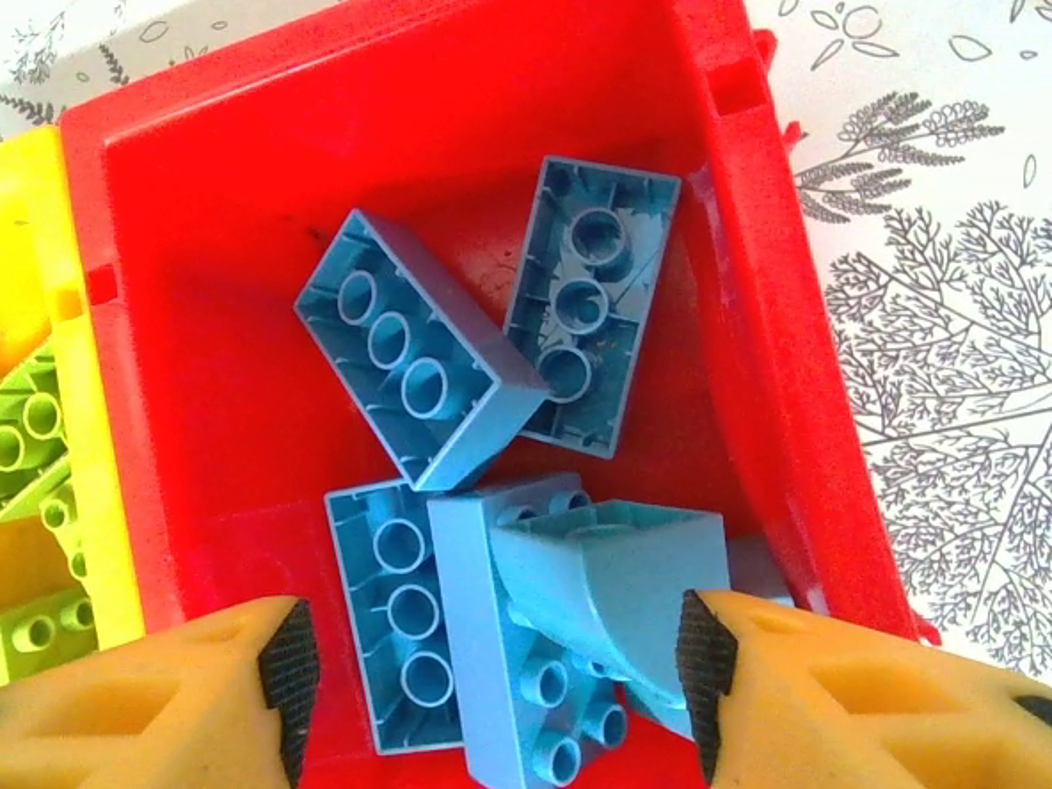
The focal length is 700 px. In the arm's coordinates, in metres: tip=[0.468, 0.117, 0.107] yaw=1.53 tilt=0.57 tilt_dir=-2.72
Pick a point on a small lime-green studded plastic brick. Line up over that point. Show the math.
Small lime-green studded plastic brick: at (7, 446)
Where the gripper would land: (540, 576)
Offset right in the picture ≈ -0.166 m
Offset up in the picture ≈ 0.019 m
Picture right, in the arm's axes = (cos(yaw), sin(yaw)) = (cos(1.53), sin(1.53)) = (0.041, 0.999)
Picture up, in the arm's axes = (-sin(yaw), cos(yaw)) = (-0.999, 0.041)
Move = offset right × picture right + offset up × picture up = -0.166 × (0.041, 0.999) + 0.019 × (-0.999, 0.041) = (-0.026, -0.165) m
New position = tip + move = (0.468, 0.117) + (-0.026, -0.165) = (0.442, -0.048) m
Distance to move = √((-0.026)² + (-0.165)²) = 0.167 m
Already lined up (within 0.02 m)? 0.167 ≥ 0.02, so no
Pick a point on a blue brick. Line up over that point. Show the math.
Blue brick: at (599, 219)
Where the gripper would land: (540, 576)
Offset right in the picture ≈ 0.008 m
Offset up in the picture ≈ 0.071 m
Picture right, in the arm's axes = (cos(yaw), sin(yaw)) = (cos(1.53), sin(1.53)) = (0.041, 0.999)
Picture up, in the arm's axes = (-sin(yaw), cos(yaw)) = (-0.999, 0.041)
Move = offset right × picture right + offset up × picture up = 0.008 × (0.041, 0.999) + 0.071 × (-0.999, 0.041) = (-0.071, 0.011) m
New position = tip + move = (0.468, 0.117) + (-0.071, 0.011) = (0.397, 0.128) m
Distance to move = √((-0.071)² + 0.011²) = 0.072 m
Already lined up (within 0.02 m)? 0.072 ≥ 0.02, so no
